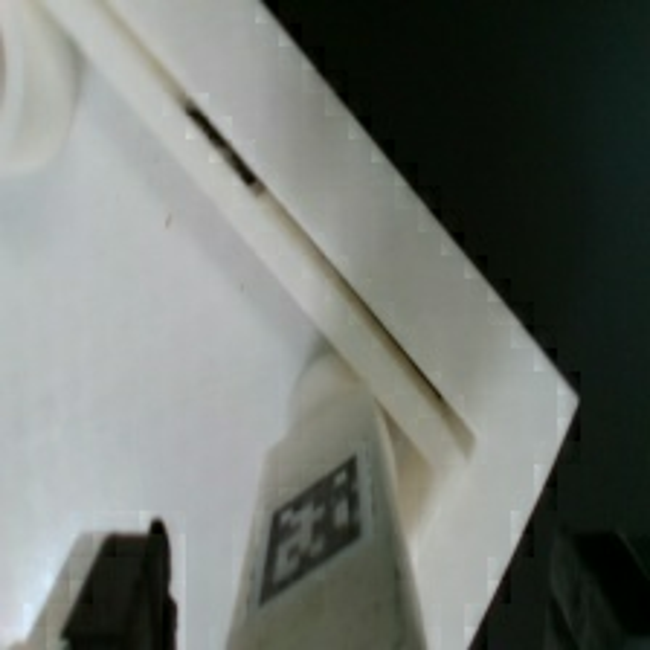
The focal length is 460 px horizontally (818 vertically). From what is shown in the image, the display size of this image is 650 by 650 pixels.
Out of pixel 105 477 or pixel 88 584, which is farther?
pixel 105 477

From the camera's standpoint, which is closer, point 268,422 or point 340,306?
point 340,306

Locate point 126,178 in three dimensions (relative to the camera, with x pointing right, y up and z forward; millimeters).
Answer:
(-61, 24, 138)

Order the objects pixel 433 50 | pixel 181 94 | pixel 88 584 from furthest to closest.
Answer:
pixel 433 50 > pixel 181 94 > pixel 88 584

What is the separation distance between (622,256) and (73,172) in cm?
16.9

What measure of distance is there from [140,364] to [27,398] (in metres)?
0.037

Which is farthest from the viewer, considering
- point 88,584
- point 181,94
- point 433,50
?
point 433,50

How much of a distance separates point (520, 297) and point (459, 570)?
0.052 m

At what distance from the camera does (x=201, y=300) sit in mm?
143

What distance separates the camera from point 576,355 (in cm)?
14.8

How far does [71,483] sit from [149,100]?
0.082 meters

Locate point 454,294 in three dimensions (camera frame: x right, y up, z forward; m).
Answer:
(0.032, 0.004, 0.119)

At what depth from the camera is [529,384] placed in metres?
0.122

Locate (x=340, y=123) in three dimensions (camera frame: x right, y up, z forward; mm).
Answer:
(3, 27, 113)

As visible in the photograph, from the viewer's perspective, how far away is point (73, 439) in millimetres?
149

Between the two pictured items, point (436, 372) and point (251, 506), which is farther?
point (251, 506)

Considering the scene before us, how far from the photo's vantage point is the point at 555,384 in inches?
4.83

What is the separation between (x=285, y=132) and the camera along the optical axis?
0.113 metres

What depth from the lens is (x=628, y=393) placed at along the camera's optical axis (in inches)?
5.91

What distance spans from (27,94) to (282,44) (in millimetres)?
64

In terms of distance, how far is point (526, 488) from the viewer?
12.5 cm

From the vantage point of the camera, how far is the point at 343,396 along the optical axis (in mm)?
123

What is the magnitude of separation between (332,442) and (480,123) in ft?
0.242
